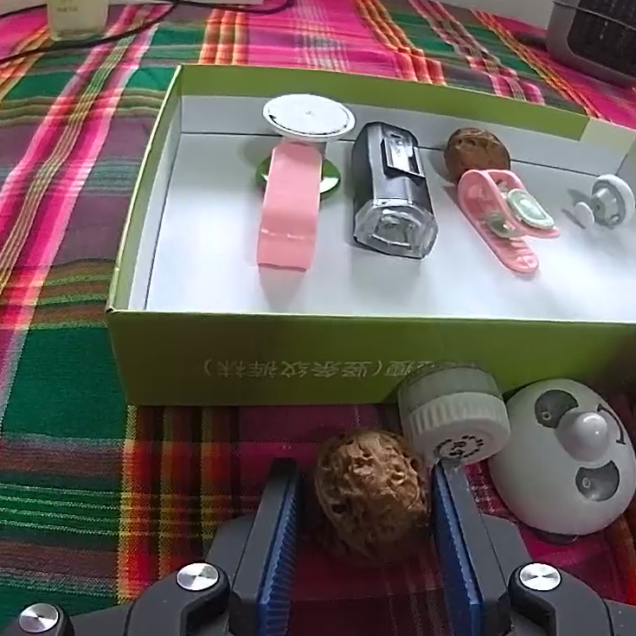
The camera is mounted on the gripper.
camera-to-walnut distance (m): 0.105
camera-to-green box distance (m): 0.123
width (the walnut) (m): 0.023
